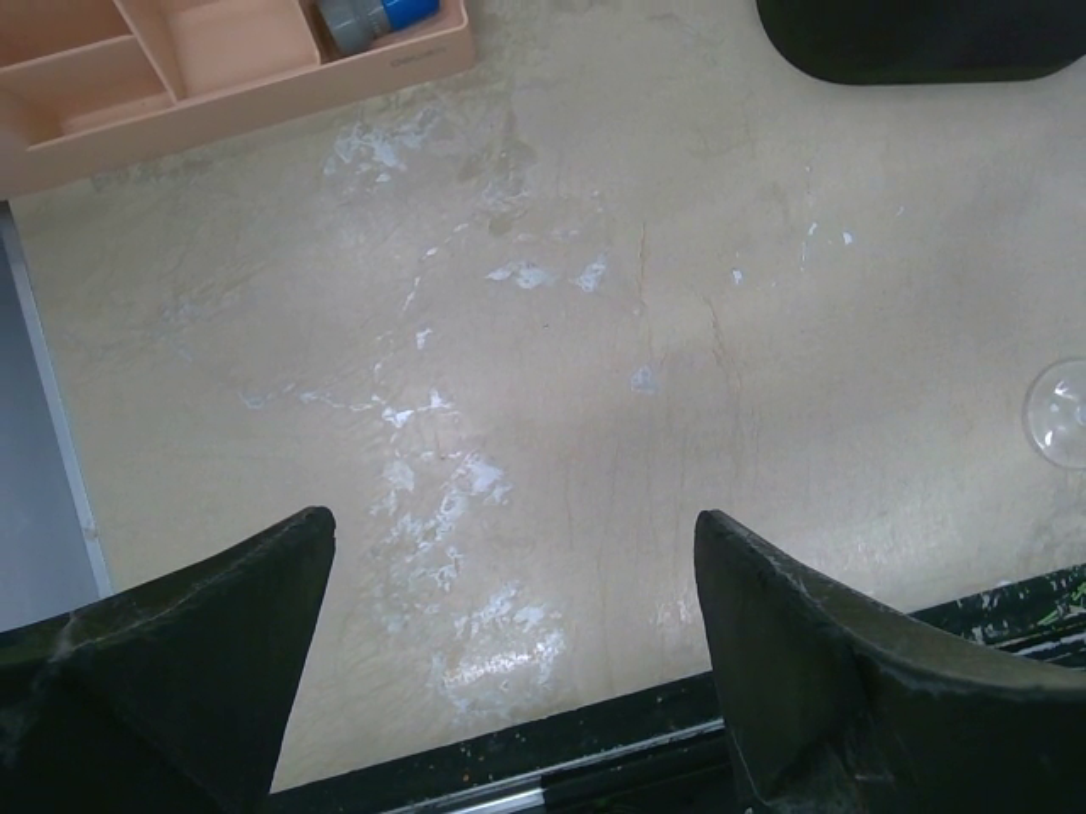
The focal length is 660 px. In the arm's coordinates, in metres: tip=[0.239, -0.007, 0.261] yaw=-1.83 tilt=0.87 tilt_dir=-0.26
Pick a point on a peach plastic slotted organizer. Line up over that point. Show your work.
Peach plastic slotted organizer: at (111, 83)
Going straight down, the gripper lands at: (533, 472)
Offset right in the picture ≈ -0.229 m
Offset up in the picture ≈ 0.210 m
Picture right, in the arm's axes = (cos(yaw), sin(yaw)) = (cos(-1.83), sin(-1.83)) = (-0.256, -0.967)
Picture up, in the arm's axes = (-sin(yaw), cos(yaw)) = (0.967, -0.256)
Move = offset right · picture right + offset up · picture up = -0.229 · (-0.256, -0.967) + 0.210 · (0.967, -0.256) = (0.262, 0.168) m
New position = tip + move = (0.239, -0.007) + (0.262, 0.168) = (0.501, 0.161) m
Length of the move = √(0.262² + 0.168²) = 0.311 m
Lined up to begin with (within 0.02 m)? 0.311 ≥ 0.02, so no
